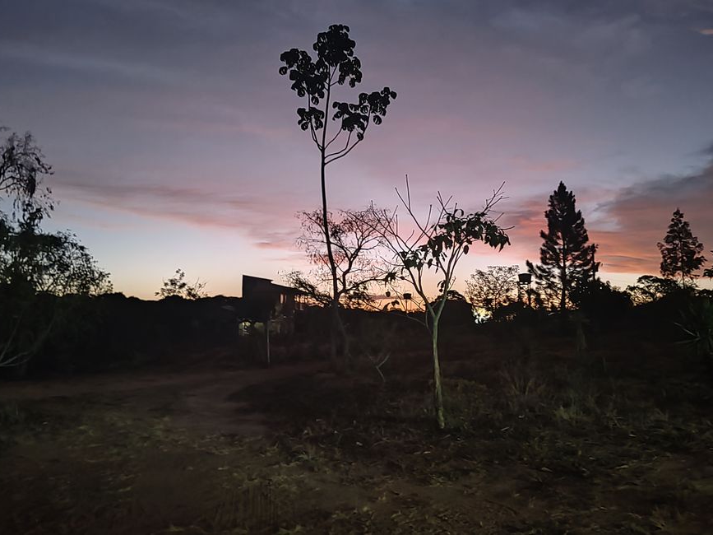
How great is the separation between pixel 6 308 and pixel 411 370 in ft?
33.7

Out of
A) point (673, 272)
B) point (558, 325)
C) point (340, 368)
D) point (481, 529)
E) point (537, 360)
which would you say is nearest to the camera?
point (481, 529)

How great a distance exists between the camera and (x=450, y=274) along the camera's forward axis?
29.0 ft

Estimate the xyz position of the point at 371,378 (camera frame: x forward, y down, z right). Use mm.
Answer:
(15376, 3027, 404)

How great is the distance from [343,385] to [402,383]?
1788 mm

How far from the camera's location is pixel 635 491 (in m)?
5.85

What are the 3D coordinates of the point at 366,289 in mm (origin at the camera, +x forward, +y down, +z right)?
(18759, 732, 328)

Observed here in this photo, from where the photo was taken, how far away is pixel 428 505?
5783mm

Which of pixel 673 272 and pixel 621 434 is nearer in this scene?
pixel 621 434

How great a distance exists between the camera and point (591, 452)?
743 cm

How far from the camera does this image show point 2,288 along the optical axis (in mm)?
10087

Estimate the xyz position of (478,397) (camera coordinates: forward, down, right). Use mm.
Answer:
(11468, 2634, 2472)

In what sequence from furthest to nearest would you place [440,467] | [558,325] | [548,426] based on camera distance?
[558,325] > [548,426] > [440,467]

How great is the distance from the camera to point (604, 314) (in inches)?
1046

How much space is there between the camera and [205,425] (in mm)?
10822

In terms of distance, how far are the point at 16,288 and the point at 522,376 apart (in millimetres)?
10234

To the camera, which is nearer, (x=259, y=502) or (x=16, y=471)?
(x=259, y=502)

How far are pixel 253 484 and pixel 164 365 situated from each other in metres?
18.0

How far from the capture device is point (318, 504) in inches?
235

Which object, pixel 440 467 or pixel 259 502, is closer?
pixel 259 502

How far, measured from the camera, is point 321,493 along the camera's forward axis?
6.36 m

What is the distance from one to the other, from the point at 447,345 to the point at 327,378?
8008 mm

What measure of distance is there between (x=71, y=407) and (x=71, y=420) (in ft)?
5.64
